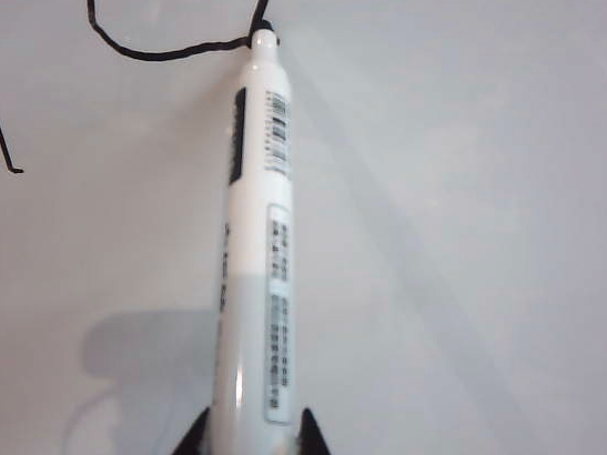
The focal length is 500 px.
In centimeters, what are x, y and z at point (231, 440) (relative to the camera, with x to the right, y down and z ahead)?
(-1.2, 3.6, 8.6)

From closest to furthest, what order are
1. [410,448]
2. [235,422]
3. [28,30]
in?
[235,422]
[28,30]
[410,448]

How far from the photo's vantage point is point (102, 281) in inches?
8.60

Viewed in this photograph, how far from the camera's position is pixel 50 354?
25.7 cm

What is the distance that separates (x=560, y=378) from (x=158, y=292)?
0.161 meters

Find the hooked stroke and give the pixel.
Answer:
[167,54]

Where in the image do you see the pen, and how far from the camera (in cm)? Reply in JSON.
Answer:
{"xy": [258, 246], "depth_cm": 10.5}

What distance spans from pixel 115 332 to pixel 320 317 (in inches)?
3.96

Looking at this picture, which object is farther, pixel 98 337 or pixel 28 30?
pixel 98 337

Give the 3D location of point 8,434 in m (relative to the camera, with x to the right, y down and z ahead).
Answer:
(-0.181, 0.127, 0.313)

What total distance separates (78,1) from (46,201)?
0.269 ft

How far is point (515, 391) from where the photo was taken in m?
0.197

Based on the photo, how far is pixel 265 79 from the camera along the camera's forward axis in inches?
4.93

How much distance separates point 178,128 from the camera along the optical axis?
170mm

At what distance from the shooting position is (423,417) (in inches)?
8.55

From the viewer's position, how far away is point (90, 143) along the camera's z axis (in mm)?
182

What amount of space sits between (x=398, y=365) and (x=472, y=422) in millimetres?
41

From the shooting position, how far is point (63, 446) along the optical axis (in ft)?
0.994

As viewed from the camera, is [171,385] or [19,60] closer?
[19,60]
